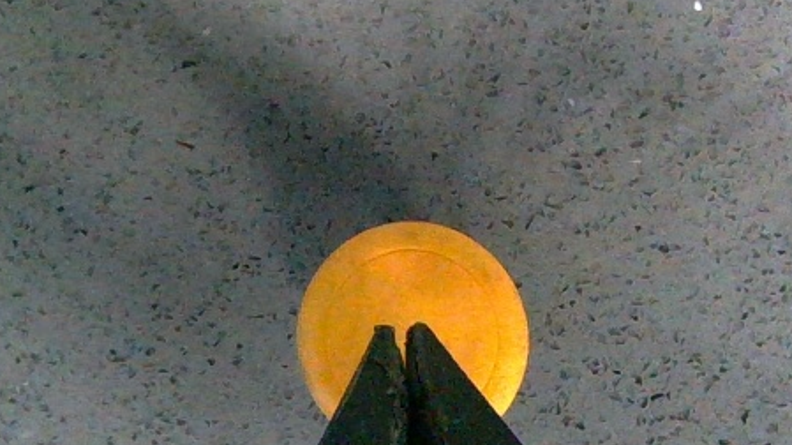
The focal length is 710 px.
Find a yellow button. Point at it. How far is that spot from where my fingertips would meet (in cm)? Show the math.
Where the fingertips would meet: at (401, 346), depth ≈ 10.0 cm
Yellow button: at (399, 276), depth ≈ 11.8 cm
Forward = object depth − fingertip depth = 11.8 − 10.0 = 1.8 cm
Right of the fingertips ≈ 0.1 cm
Down from the fingertips ≈ -0.8 cm
Straight-line distance = √(forward² + right² + down²) = √(1.8² + 0.1² + (-0.8)²) = 2.0 cm
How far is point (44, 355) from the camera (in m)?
0.196
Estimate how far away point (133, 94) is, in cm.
20.8
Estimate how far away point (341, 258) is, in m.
0.121
